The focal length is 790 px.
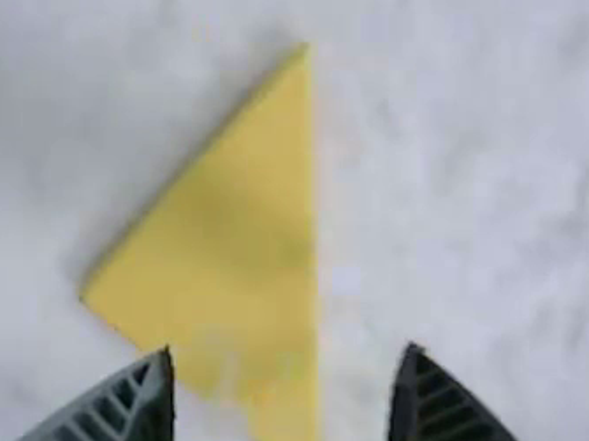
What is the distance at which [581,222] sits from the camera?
0.172m

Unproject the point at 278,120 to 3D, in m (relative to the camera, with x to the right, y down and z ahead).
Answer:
(-0.003, -0.020, 0.158)

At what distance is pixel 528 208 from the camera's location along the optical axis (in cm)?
17.0

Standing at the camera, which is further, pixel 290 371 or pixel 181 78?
pixel 290 371

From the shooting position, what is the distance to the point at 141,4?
0.492 feet

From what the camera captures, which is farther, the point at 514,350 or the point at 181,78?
the point at 514,350

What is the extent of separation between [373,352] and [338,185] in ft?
0.130

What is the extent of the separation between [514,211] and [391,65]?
4.0 cm

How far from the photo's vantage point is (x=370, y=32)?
0.155 metres

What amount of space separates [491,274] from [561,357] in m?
0.026

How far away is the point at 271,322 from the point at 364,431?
3.5 cm

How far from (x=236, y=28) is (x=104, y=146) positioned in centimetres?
3.5

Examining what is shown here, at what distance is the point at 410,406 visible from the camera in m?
0.113

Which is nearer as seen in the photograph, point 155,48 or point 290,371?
point 155,48

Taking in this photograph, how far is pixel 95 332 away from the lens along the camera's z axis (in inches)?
6.73

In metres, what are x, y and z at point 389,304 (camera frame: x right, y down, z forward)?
(0.020, 0.018, 0.174)

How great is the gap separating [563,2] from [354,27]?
1.55 inches

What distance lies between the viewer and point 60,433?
102 millimetres

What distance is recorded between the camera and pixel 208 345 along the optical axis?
174 mm

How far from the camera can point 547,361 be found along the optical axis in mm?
181

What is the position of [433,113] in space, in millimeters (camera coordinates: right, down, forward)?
(27, -21, 161)
